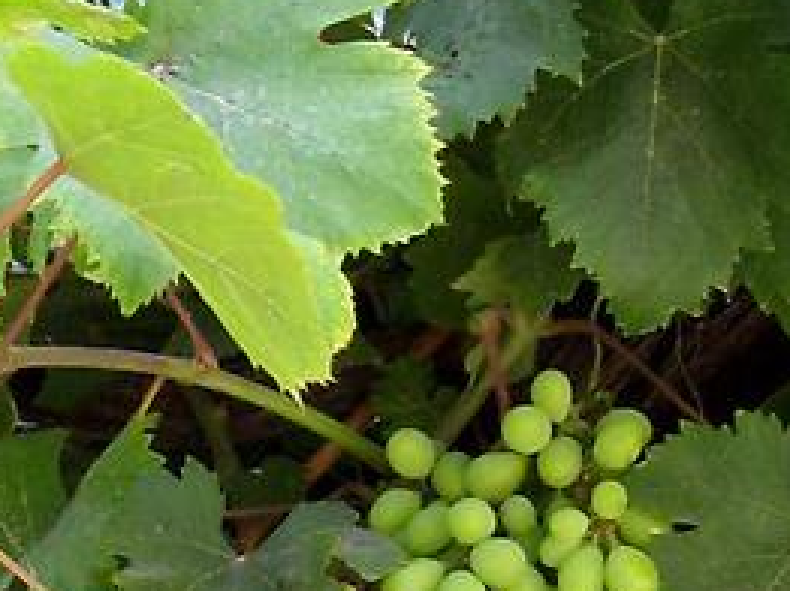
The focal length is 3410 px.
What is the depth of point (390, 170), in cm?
85.6
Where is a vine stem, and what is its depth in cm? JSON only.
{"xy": [206, 384], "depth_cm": 97.4}
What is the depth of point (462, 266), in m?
1.017
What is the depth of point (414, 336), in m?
1.062
